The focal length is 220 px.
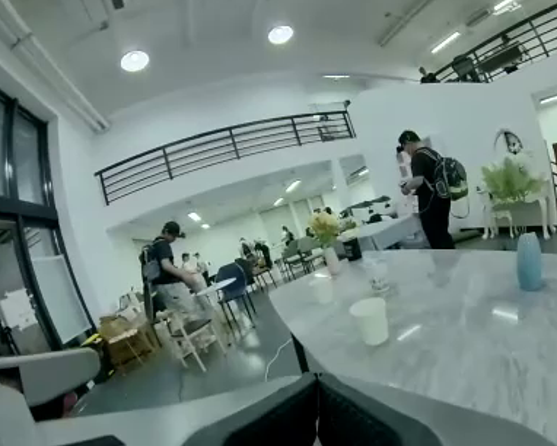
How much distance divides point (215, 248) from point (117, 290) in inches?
91.55

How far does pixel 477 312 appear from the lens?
0.953 ft

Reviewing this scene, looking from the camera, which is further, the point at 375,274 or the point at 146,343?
the point at 146,343

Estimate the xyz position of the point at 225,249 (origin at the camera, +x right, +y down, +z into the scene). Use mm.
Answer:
(-1301, 630, 5374)

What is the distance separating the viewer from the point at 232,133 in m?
4.93

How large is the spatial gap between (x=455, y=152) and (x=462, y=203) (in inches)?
34.01

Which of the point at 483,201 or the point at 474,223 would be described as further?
the point at 474,223

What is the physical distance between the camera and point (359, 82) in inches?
222.15

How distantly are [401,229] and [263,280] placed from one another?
3.61 m

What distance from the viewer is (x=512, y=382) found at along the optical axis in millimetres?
127

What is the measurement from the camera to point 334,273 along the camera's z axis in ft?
3.11

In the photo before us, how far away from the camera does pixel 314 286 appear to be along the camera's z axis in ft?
2.21

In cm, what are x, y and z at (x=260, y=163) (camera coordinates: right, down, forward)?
(-41.0, -129.5, 493.7)

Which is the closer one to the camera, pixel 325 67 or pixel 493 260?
pixel 493 260

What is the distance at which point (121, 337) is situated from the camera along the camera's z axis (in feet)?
8.68

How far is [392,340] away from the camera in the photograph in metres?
0.33

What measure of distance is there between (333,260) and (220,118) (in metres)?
4.96

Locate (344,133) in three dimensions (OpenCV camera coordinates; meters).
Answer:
(1.583, -2.299, 5.338)

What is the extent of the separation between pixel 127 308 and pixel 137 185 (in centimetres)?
252.5

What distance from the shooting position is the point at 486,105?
231.5cm

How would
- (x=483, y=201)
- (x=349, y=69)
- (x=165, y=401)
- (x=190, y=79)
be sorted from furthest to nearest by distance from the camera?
(x=349, y=69) > (x=190, y=79) > (x=483, y=201) > (x=165, y=401)

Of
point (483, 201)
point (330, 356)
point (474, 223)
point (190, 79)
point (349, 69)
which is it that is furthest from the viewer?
point (349, 69)

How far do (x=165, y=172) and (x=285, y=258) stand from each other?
309.7cm
